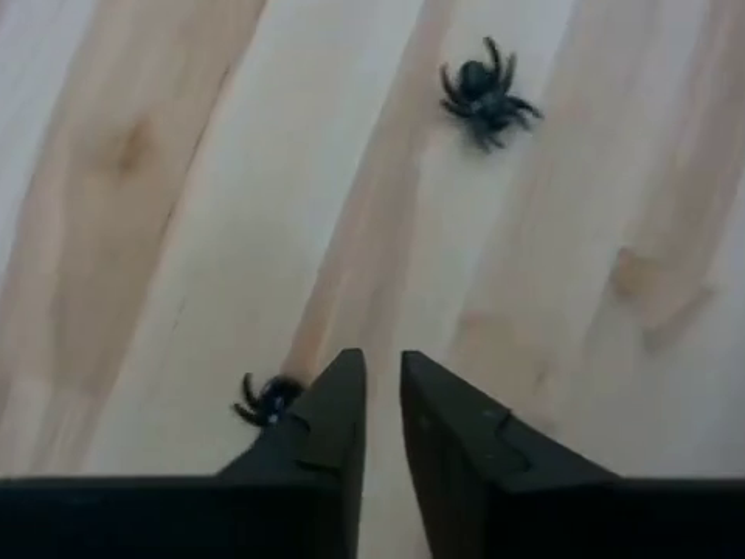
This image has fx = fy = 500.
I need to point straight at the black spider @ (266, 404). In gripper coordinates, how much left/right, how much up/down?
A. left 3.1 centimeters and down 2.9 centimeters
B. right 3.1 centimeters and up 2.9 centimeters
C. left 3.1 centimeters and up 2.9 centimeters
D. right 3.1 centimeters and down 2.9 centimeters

A. left 3.1 centimeters and down 2.9 centimeters

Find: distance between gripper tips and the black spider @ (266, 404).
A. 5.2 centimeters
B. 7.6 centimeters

A. 5.2 centimeters

